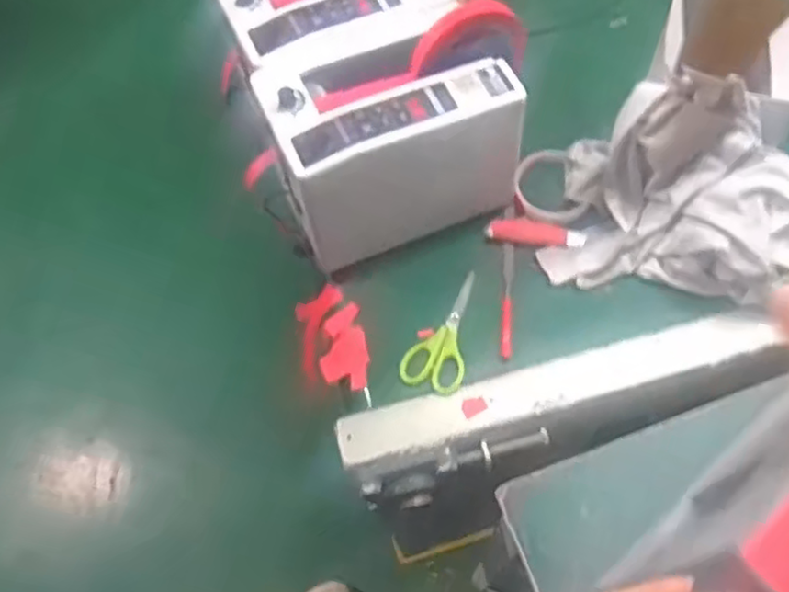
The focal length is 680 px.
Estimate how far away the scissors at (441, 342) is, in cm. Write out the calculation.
Edges: (468, 274), (455, 392)
Actual size across the line of sight ≈ 11.0 cm
Size in the image = √((468 − 455)² + (392 − 274)²) = 119 px
Depth = focal length × actual size / size in the image = 680 × 11.0 / 119 = 62.9 cm
